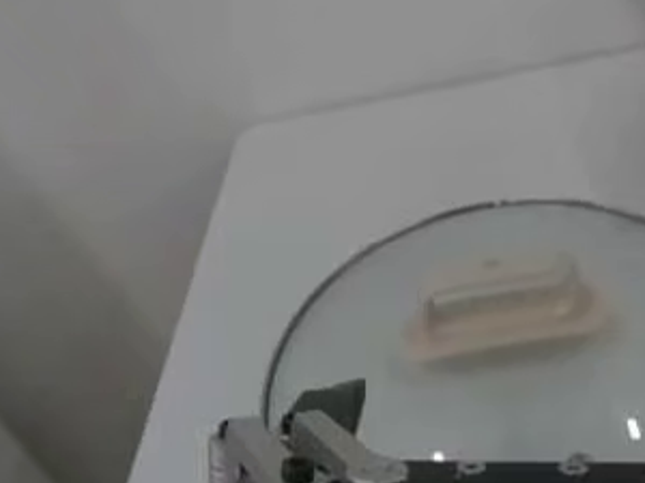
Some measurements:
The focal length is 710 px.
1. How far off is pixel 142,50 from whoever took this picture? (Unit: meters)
0.673 m
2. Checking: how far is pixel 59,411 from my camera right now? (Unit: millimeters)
953 mm
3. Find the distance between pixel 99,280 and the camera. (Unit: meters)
0.829 m
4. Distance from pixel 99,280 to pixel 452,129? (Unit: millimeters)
434 mm
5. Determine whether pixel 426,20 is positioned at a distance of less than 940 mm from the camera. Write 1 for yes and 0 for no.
1
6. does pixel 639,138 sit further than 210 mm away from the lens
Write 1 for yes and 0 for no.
1
